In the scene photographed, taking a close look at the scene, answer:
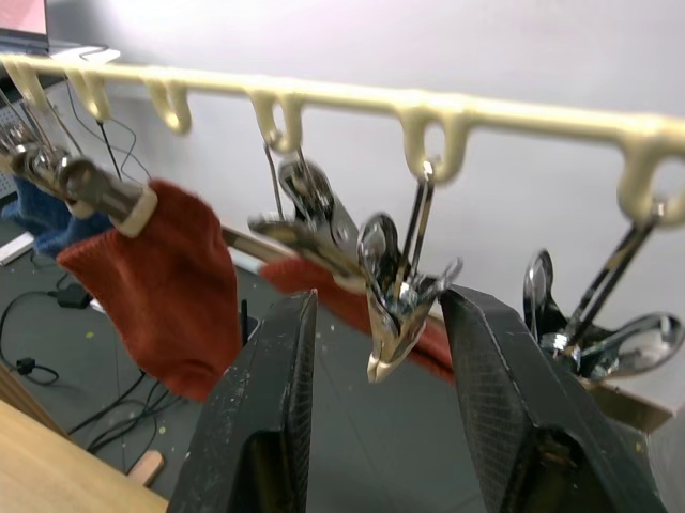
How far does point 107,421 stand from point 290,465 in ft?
3.59

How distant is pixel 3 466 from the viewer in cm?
26.7

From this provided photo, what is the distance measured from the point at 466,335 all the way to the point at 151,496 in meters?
0.27

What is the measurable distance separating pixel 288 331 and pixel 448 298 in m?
0.04

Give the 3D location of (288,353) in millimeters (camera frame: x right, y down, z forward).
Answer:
(-10, 17, 72)

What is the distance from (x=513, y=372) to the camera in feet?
0.22

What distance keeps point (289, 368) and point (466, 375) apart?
1.54 inches

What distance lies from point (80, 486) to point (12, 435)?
0.231 ft

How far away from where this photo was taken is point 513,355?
6.9cm

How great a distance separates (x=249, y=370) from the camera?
2.73 inches

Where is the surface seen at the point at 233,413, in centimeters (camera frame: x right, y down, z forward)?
(-1.6, 2.4, 6.2)

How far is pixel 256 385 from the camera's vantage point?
66 millimetres

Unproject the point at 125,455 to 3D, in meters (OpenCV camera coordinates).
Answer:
(-0.479, 0.444, 0.903)

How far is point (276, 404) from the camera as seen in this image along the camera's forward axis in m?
0.06

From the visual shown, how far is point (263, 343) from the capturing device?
0.246 ft

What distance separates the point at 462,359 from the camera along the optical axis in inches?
3.51

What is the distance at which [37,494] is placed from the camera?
0.831ft

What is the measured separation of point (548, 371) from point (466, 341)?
0.02m
